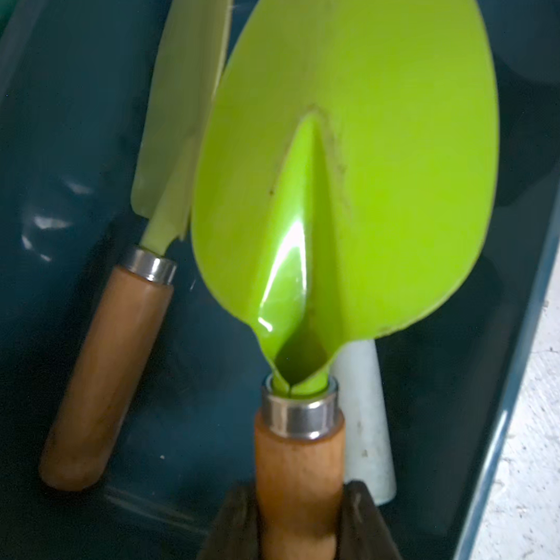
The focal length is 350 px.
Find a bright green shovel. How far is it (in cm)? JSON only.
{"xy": [350, 159], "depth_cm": 7.3}
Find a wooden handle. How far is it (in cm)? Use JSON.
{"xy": [123, 331], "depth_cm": 12.9}
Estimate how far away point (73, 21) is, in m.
0.106
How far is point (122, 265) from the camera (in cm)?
12.9
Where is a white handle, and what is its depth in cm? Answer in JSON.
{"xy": [357, 392], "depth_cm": 13.3}
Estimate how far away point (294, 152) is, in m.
0.074
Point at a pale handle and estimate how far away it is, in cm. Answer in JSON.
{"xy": [298, 468], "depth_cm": 7.3}
